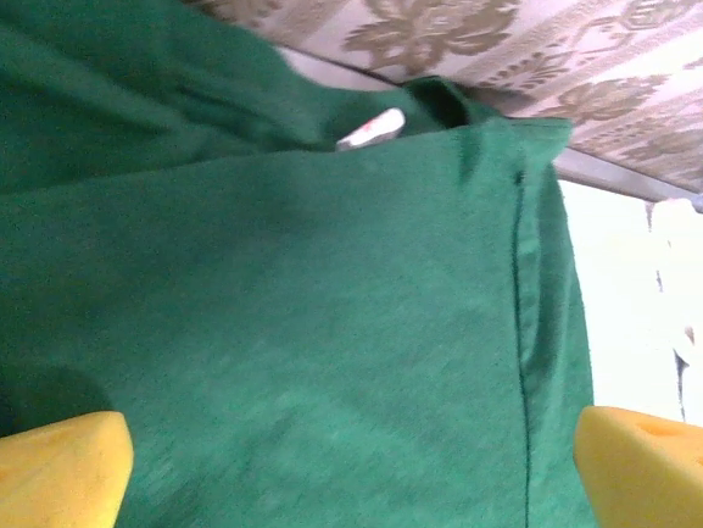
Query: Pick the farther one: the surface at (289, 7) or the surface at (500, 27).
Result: The surface at (500, 27)
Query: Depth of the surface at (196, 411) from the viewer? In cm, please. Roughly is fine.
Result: 12 cm
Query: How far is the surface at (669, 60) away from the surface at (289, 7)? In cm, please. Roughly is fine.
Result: 19 cm
